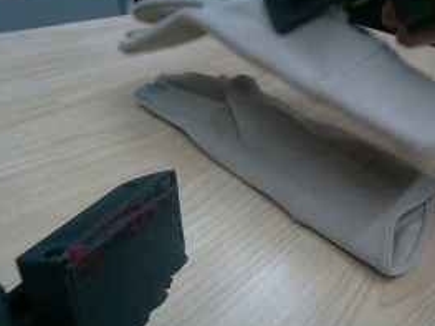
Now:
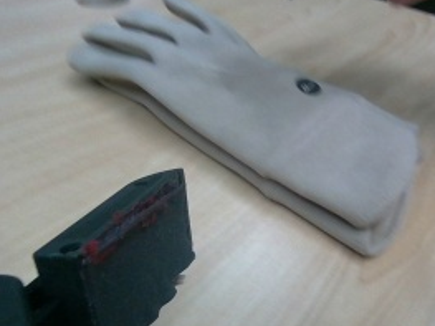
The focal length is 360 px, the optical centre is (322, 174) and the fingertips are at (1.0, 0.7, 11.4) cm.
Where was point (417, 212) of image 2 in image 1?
out of view
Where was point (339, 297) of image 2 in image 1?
[360, 319]
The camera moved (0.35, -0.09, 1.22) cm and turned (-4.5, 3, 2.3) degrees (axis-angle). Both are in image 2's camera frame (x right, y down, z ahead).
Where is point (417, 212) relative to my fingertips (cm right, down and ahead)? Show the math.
Match in image 1: out of view, so can't triangulate
Depth ≈ 18.5 cm
Right of the camera = (x - centre x) · depth / focal length = (417 - 322) · 18.5 / 360 = 4.9 cm
Down from the camera = (y - centre y) · depth / focal length = (212 - 174) · 18.5 / 360 = 2.0 cm
Offset = (right, down, depth) - fingertips = (4.9, 2.0, 18.5) - (1.0, 0.7, 11.4) = (3.9, 1.3, 7.1) cm
Between the fingers? no
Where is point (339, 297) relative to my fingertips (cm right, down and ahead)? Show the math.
Match in image 1: (360, 319)
Lens distortion: small, but the shift is too small to rely on once the turn is undone
Depth ≈ 14.6 cm
Right of the camera = (x - centre x) · depth / focal length = (339 - 322) · 14.6 / 360 = 0.7 cm
Down from the camera = (y - centre y) · depth / focal length = (297 - 174) · 14.6 / 360 = 5.0 cm
Offset = (right, down, depth) - fingertips = (0.7, 5.0, 14.6) - (1.0, 0.7, 11.4) = (-0.3, 4.3, 3.2) cm
Between the fingers? no
